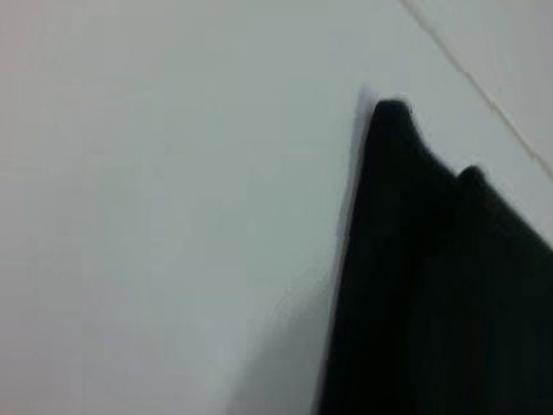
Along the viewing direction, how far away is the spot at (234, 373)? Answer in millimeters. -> I'd estimate 208 millimetres.
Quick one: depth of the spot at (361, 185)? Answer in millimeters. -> The depth is 274 millimetres.
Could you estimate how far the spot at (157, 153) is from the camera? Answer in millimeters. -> I'd say 211 millimetres.
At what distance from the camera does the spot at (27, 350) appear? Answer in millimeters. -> Roughly 165 millimetres.
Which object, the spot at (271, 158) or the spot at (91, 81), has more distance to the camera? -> The farther one is the spot at (271, 158).
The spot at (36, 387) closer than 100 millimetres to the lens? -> No
